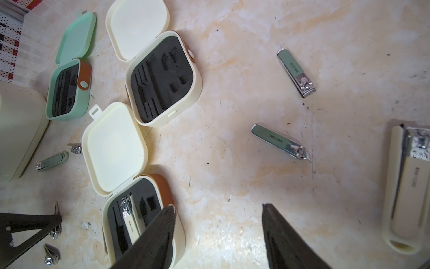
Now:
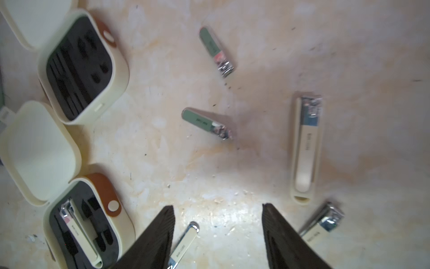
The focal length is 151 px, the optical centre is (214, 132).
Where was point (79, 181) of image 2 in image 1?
[143, 179]
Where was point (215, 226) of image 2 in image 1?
hidden
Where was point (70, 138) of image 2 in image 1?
[141, 137]
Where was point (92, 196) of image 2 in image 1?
[151, 196]
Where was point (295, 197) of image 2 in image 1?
[391, 241]
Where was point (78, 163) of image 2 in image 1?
[144, 161]
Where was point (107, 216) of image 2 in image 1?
hidden
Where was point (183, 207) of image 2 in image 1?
[242, 225]
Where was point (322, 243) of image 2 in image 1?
out of view
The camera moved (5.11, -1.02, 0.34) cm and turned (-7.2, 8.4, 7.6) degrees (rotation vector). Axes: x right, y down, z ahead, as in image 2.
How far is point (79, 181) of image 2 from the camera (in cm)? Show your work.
Same point in image 1: (143, 179)
Lens distortion: small
With the camera's turn undone = (143, 179) rotated by (7.2, -8.4, -7.6) degrees = (123, 173)
Parallax in x = 123 - 79 = 44 px
Pixels from centre = 123 - 214 = -91 px
Depth = (focal length · move right - pixels from centre · move ahead) / parallax = (151 · 5.11 - (-91) · 0.34) / 44 = (771.61 - (-30.94)) / 44 = 802.55 / 44 = 18.2 cm
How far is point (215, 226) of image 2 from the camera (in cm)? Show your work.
Same point in image 1: hidden, so can't triangulate
Depth ≈ 15.9 cm
